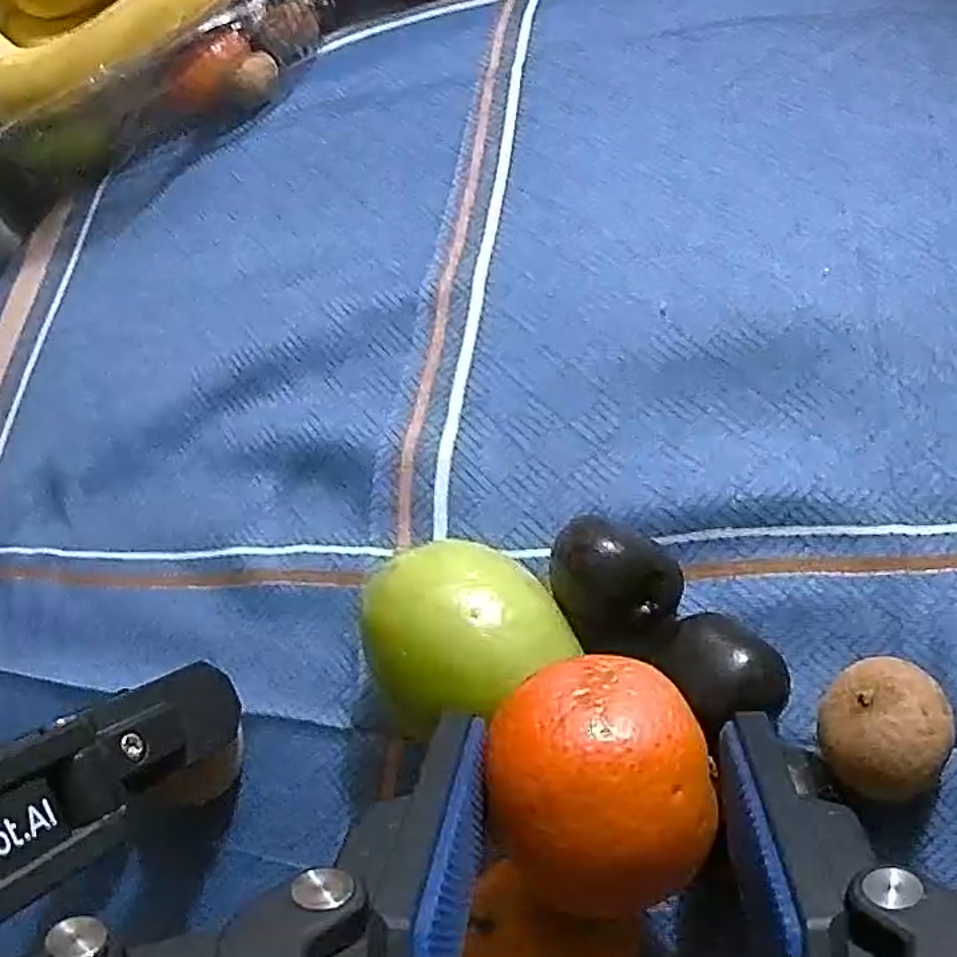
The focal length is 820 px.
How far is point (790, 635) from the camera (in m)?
0.162
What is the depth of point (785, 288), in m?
0.189
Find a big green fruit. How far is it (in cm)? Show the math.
Position in the image: (453, 623)
Edges: (375, 674), (537, 581)
Size in pixels = √((537 - 375)² + (674 - 581)²) = 187 px
Actual size ≈ 3.6 cm
Depth = focal length · actual size / size in pixels = 820 · 3.6 / 187 = 15.8 cm
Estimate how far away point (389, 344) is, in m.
0.215
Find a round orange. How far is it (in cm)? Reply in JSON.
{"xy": [602, 798], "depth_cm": 10.4}
